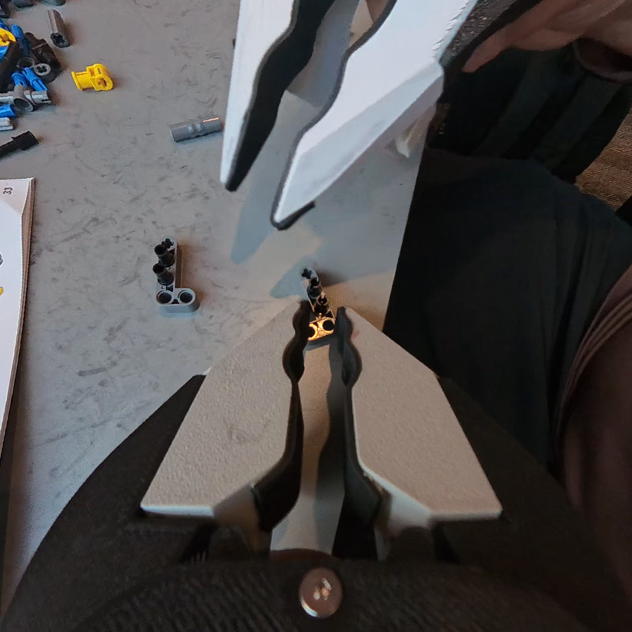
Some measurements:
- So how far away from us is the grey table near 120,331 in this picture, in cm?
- 14.5 cm from the camera.
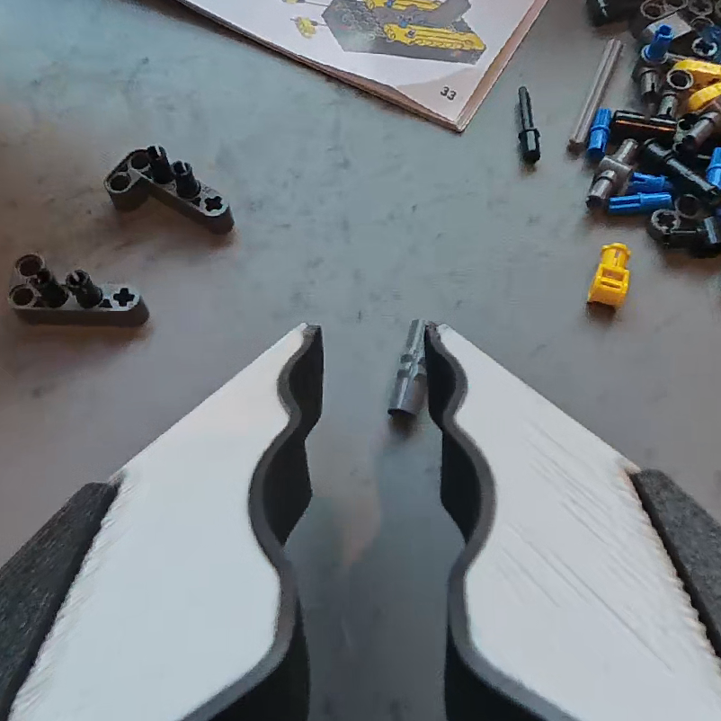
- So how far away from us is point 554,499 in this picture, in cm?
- 9.0 cm from the camera.
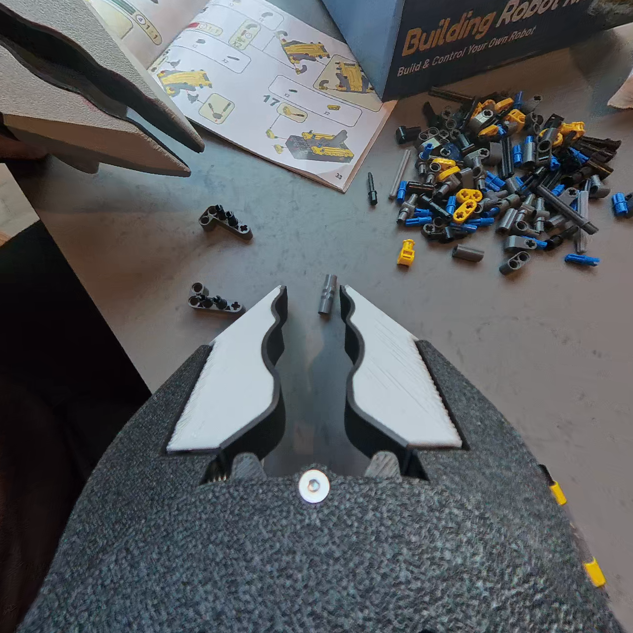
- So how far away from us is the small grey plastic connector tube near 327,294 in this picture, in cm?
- 15.3 cm from the camera.
